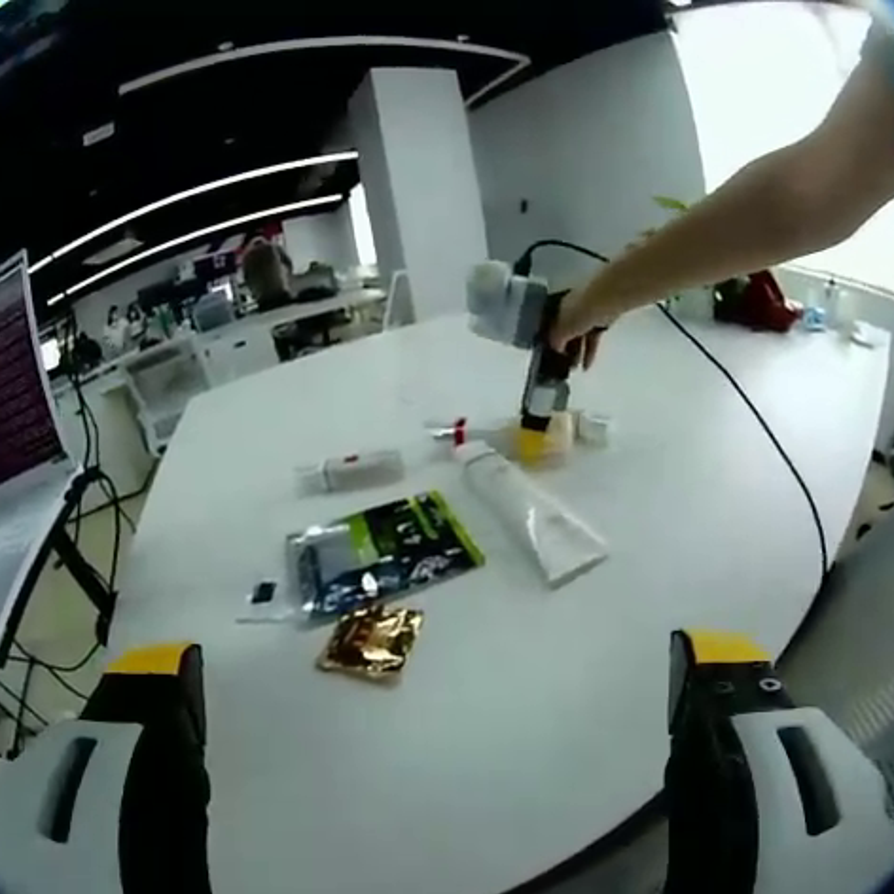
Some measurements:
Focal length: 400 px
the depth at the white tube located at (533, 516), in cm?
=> Looks like 32.8 cm.
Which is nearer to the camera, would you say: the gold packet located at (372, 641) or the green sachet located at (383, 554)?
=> The gold packet, it seems.
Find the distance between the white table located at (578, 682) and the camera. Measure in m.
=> Roughly 0.206 m.
